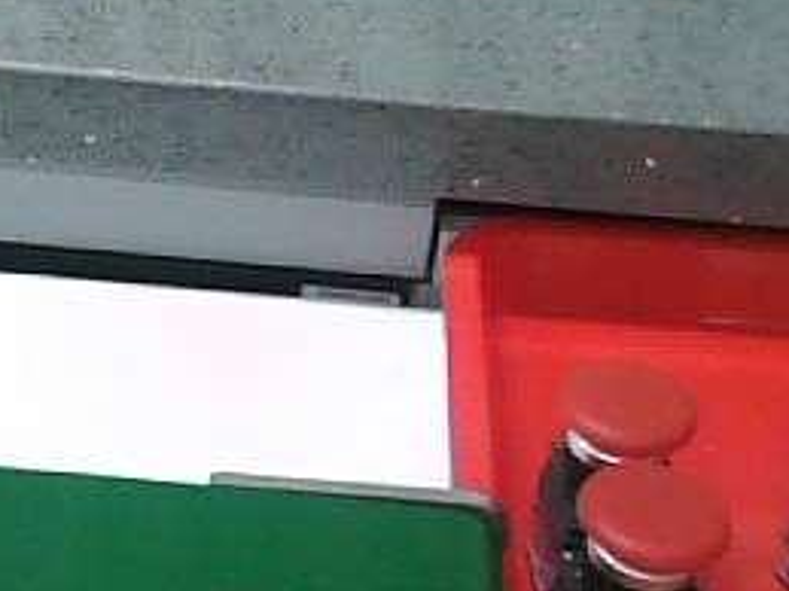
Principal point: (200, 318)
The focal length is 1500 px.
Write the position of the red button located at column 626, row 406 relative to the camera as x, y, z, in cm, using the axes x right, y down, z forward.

11.8, 2.4, 41.6

